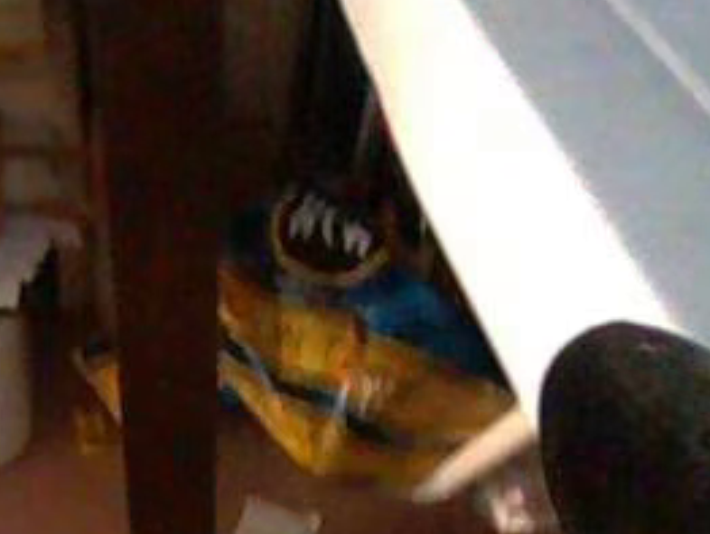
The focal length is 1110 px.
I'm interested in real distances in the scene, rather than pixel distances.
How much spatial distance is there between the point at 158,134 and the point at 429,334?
396mm

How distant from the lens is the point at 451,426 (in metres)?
0.896

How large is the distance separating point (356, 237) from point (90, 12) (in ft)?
1.512

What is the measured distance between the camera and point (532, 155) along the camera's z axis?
7.26 inches

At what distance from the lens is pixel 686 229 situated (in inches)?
6.41

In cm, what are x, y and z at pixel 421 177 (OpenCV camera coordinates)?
(1.4, -1.9, 24.5)

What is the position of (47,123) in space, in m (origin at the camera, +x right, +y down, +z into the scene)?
(-0.260, -0.122, 0.914)

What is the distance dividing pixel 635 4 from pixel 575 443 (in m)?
0.137

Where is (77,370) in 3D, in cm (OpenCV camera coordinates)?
(-25.7, 9.5, 99.7)

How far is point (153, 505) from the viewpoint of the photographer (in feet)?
2.419

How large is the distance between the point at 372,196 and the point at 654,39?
0.756 metres

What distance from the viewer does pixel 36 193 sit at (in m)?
0.864

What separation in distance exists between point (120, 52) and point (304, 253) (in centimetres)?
42.9

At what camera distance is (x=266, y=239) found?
927 millimetres

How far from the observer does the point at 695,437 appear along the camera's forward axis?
83 millimetres

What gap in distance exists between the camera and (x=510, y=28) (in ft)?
0.680

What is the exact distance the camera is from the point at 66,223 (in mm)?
848

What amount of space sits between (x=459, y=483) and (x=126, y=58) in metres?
0.522
